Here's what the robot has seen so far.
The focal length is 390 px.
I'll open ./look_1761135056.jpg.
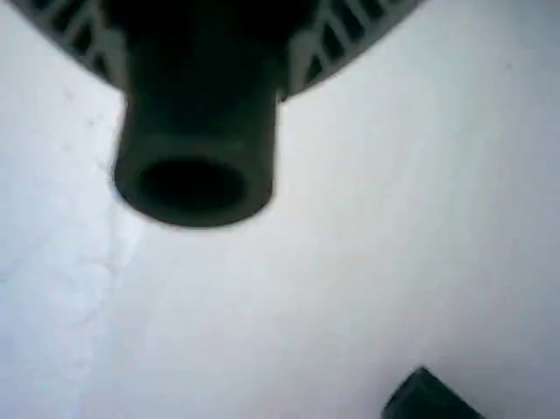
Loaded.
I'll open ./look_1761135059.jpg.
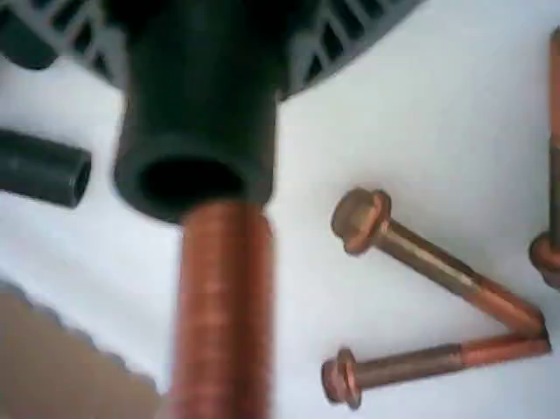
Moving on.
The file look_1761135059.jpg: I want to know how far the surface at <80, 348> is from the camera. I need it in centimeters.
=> 18.7 centimetres
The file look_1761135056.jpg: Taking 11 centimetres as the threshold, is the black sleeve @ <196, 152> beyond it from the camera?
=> No
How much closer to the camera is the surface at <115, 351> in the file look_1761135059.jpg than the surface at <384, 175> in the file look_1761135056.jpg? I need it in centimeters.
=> 7.0 centimetres
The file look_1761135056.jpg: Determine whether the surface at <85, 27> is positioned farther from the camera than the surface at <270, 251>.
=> No
